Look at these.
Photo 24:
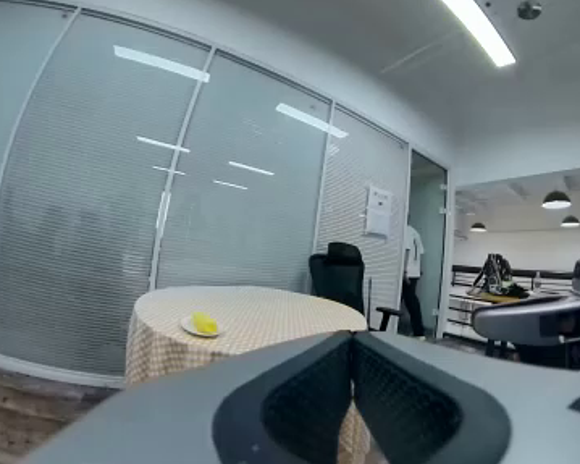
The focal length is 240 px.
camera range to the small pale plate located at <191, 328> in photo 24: 0.7 m
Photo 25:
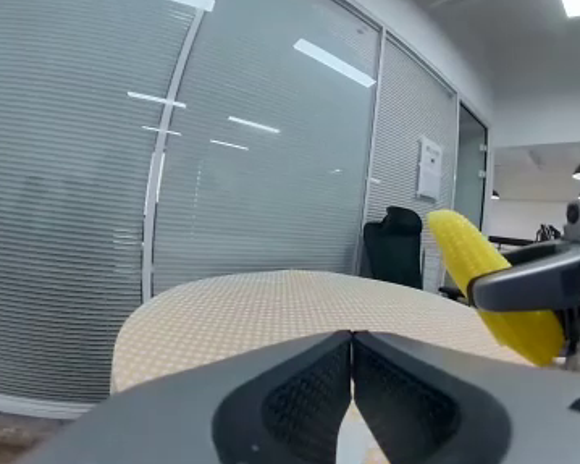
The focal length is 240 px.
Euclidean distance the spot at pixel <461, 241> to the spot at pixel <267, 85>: 1.1 m
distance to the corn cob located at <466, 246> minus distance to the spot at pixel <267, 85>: -0.9 m
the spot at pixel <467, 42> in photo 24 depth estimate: 1.8 m
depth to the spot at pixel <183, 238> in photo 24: 1.5 m
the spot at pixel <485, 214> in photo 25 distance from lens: 2.2 m
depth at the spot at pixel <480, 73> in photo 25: 1.9 m
